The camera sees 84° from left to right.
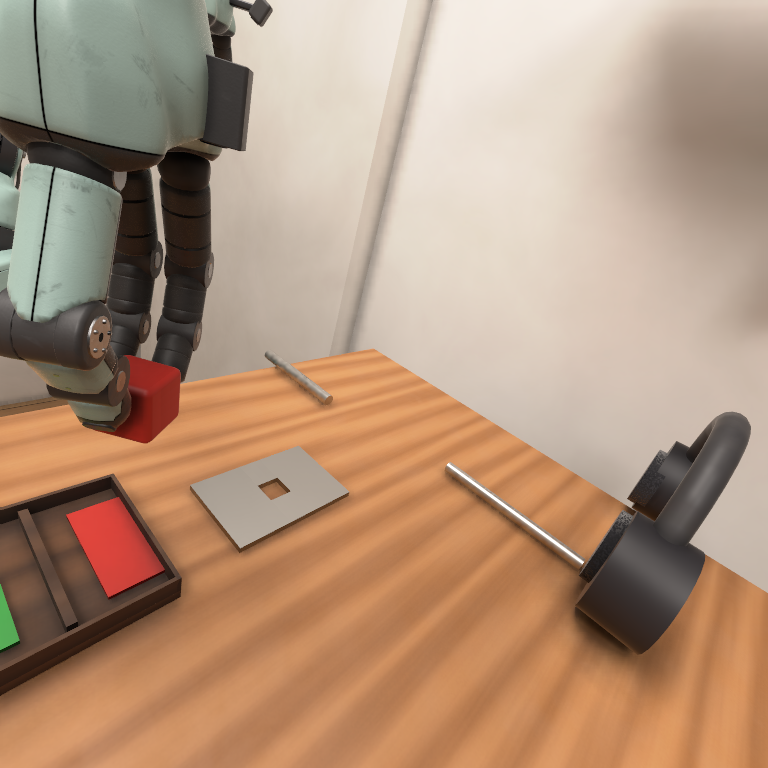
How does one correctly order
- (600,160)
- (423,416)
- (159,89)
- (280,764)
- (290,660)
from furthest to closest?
(600,160), (423,416), (290,660), (280,764), (159,89)

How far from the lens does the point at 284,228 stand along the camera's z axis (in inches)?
45.40

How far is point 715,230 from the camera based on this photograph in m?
0.623

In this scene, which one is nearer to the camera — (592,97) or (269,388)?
(269,388)

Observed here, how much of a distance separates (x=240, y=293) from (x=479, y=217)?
0.817 m

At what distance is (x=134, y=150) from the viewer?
14.7 cm

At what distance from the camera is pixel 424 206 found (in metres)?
0.936

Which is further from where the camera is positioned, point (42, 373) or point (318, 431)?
point (318, 431)

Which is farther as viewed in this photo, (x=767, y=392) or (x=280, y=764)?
(x=767, y=392)

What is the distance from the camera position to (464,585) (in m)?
0.397

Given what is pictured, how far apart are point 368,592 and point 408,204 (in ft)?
2.747

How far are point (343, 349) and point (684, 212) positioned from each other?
78.2 centimetres

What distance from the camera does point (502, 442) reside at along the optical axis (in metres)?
0.648

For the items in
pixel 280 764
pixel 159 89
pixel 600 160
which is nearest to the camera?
pixel 159 89

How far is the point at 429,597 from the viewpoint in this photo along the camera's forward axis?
1.234ft

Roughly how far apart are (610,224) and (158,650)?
0.809 m

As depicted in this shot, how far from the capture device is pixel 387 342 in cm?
107.9

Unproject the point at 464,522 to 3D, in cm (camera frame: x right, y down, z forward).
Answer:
(8.9, 15.3, 47.2)

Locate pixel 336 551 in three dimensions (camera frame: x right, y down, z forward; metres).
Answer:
(-0.044, 0.154, 0.393)

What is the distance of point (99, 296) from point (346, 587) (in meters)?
0.300

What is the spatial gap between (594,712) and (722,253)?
628mm

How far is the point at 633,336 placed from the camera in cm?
71.7

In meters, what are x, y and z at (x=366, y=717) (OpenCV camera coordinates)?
(-0.012, 0.221, 0.283)
